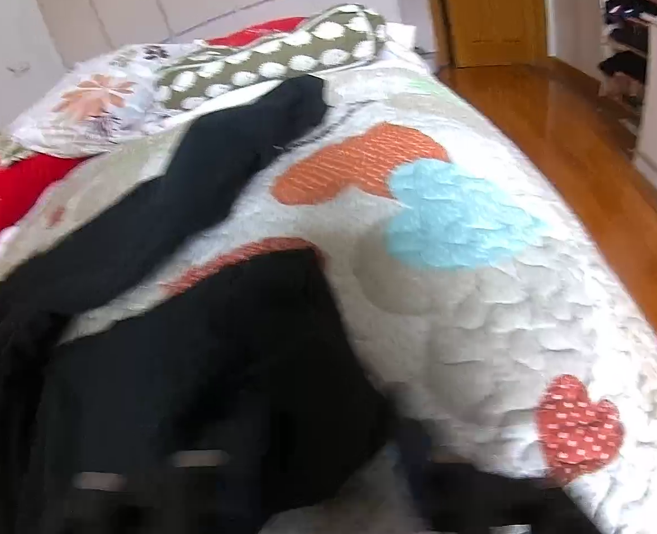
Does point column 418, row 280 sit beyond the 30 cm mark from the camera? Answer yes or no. No
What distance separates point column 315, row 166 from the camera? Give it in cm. 23 cm
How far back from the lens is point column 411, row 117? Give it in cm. 27 cm
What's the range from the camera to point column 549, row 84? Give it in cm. 180 cm
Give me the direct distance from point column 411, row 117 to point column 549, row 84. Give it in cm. 244 cm
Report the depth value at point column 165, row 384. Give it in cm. 13 cm
